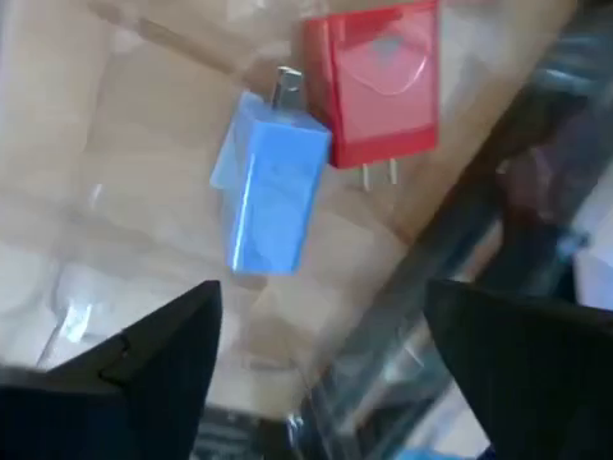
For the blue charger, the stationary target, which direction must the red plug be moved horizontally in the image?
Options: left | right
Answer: left
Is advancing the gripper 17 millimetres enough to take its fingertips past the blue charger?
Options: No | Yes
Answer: No
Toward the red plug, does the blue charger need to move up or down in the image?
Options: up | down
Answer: up
